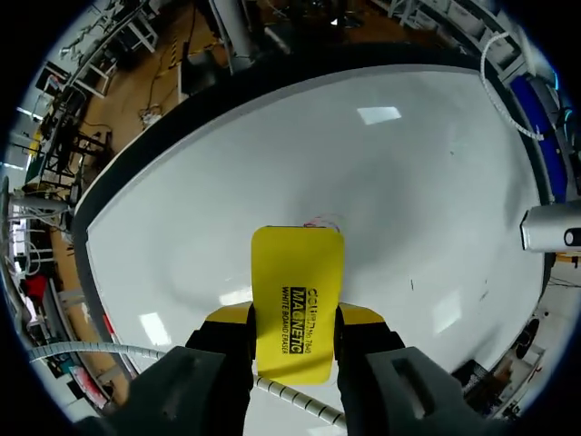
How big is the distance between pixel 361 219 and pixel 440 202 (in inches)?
3.77

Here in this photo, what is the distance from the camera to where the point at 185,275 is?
0.562 feet

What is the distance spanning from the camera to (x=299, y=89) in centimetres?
17.1

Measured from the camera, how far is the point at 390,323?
0.16 metres

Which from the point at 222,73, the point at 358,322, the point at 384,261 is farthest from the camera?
the point at 222,73

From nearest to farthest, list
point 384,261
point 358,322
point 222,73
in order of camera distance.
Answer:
point 358,322, point 384,261, point 222,73

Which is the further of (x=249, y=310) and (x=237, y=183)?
(x=237, y=183)

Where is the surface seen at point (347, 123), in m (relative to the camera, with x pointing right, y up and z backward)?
(0.051, 0.098, -0.167)

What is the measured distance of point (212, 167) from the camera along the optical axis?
17.3cm

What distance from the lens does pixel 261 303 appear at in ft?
0.30

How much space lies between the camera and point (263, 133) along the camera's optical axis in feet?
0.56

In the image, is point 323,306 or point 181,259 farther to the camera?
point 181,259

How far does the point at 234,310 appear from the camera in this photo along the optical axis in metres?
0.09

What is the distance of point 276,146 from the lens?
0.17 meters

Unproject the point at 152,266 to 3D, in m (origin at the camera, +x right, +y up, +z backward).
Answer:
(-0.167, -0.052, -0.175)

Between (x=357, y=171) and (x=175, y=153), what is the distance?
0.20m

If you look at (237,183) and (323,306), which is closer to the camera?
(323,306)

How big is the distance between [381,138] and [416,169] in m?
0.05

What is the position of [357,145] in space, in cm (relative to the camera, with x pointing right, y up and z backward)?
(5.9, 7.3, -16.5)

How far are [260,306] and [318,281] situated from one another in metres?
0.03

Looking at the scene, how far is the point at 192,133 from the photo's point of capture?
0.581ft

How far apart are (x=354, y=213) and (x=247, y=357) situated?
5.49 inches

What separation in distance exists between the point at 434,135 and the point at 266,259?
0.722 ft
